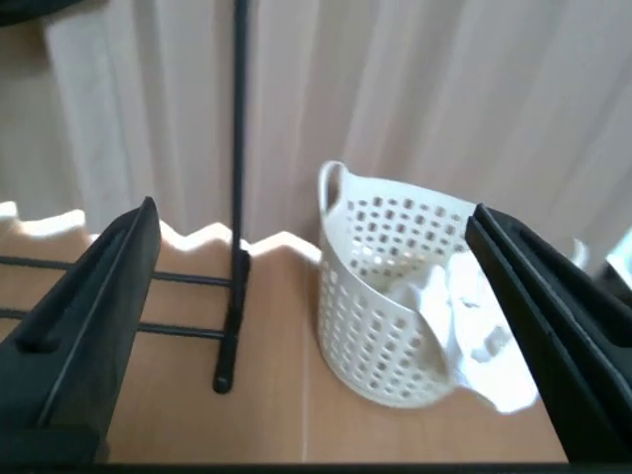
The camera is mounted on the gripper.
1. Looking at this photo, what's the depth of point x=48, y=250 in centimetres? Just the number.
109.5
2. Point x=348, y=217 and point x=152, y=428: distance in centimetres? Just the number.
59.7
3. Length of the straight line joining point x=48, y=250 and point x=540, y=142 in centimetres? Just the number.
130.5
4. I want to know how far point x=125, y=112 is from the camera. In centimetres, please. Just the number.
99.6
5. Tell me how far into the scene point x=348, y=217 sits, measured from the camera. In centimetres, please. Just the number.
97.7
